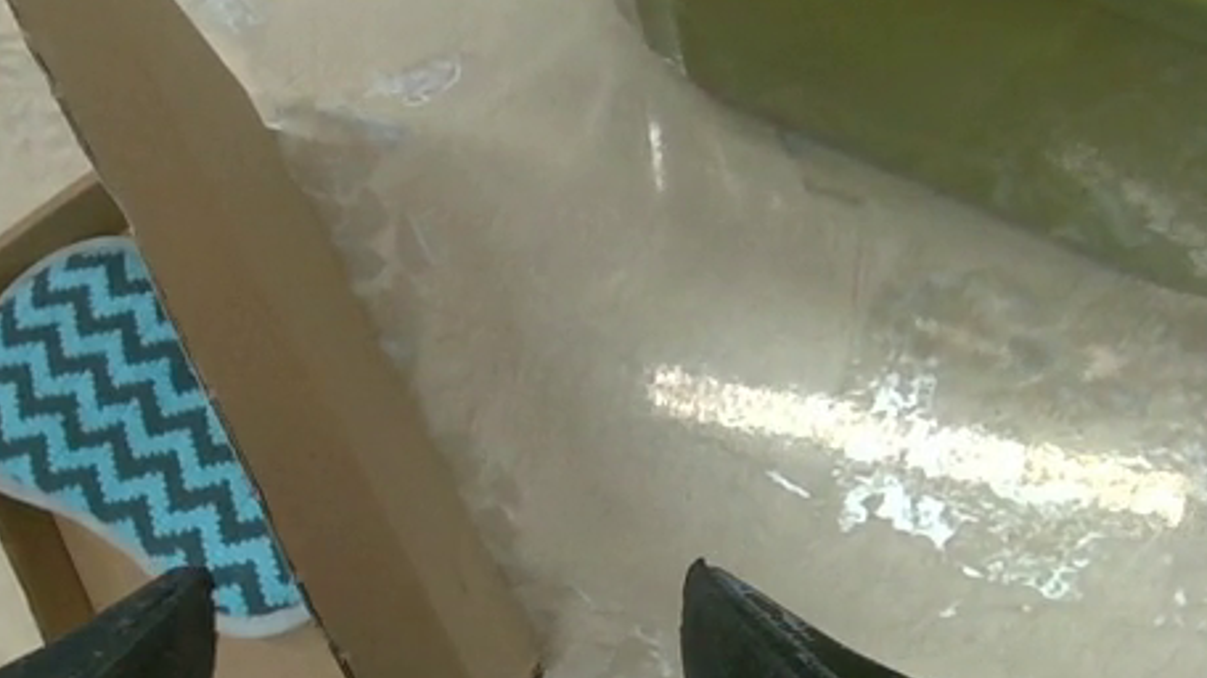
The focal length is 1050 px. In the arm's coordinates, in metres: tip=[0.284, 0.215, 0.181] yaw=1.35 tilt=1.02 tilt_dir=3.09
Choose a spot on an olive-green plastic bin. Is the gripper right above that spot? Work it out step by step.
Olive-green plastic bin: pixel (1028, 38)
Going straight down, the gripper lands at: (601, 590)
Gap right in the image ≈ 0.090 m
Gap up in the image ≈ 0.090 m
Image right, in the arm's axes = (cos(yaw), sin(yaw)) = (cos(1.35), sin(1.35)) = (0.219, 0.976)
Image up, in the arm's axes = (-sin(yaw), cos(yaw)) = (-0.976, 0.219)
Move = gap right * image right + gap up * image up = 0.090 * (0.219, 0.976) + 0.090 * (-0.976, 0.219) = (-0.068, 0.108) m
Target = tip + move = (0.284, 0.215) + (-0.068, 0.108) = (0.216, 0.323) m
Distance to move = sqrt((-0.068)^2 + 0.108^2) = 0.128 m
Lined up (within 0.02 m)? 0.128 >= 0.02, so no
